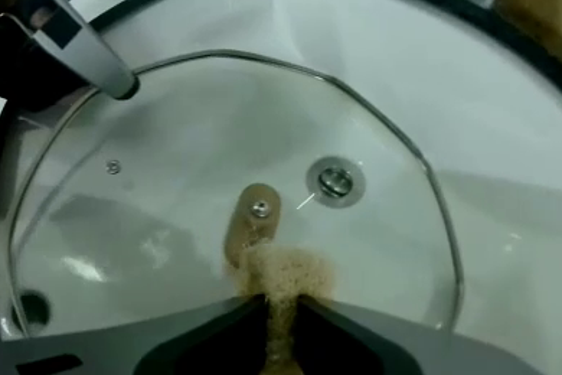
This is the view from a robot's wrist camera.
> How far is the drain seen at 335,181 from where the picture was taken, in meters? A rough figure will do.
roughly 0.22 meters
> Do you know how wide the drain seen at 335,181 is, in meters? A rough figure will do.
roughly 0.06 meters
